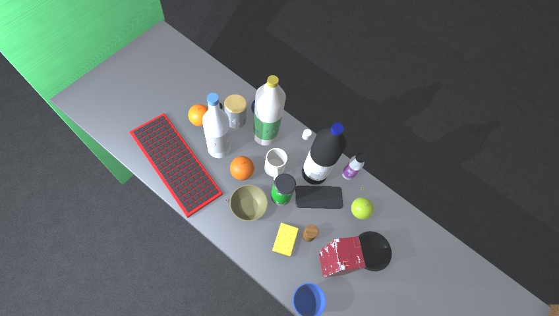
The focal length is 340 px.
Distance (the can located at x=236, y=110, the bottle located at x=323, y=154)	34 centimeters.
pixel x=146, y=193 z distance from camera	192 centimeters.
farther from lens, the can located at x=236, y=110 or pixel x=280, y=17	Pixel x=280, y=17.
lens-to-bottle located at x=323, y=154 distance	94 centimeters.
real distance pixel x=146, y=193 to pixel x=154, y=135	89 centimeters.
